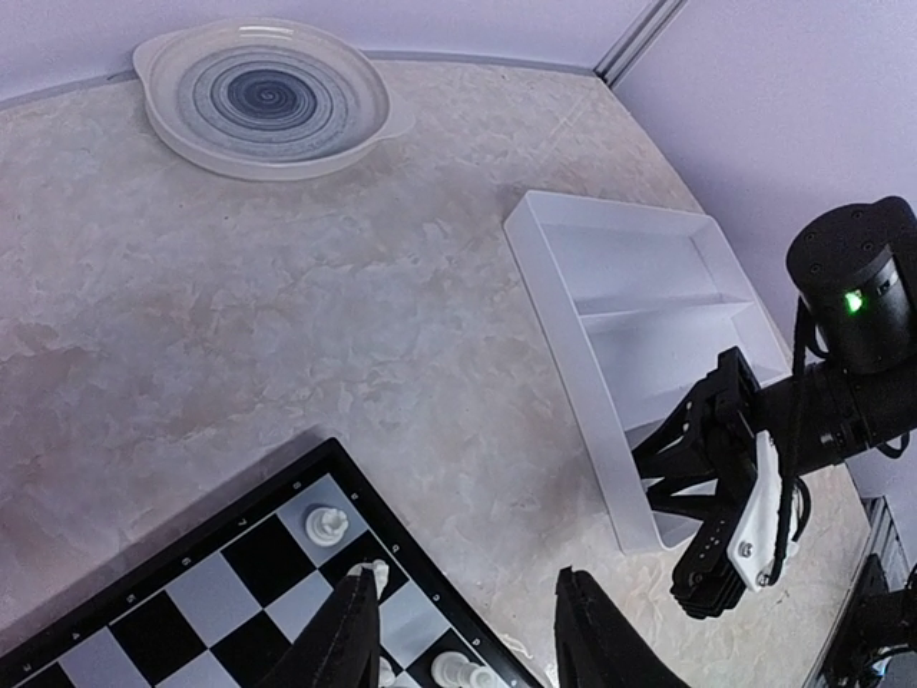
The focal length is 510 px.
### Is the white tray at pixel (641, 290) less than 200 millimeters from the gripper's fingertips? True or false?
False

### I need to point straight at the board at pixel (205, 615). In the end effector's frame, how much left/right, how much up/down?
Left: 110 millimeters, down: 94 millimeters

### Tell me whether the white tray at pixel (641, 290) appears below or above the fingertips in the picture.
Above

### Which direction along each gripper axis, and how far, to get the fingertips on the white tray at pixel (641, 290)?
Right: 160 millimeters, down: 56 millimeters, forward: 340 millimeters

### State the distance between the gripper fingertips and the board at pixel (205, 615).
Approx. 152 millimeters

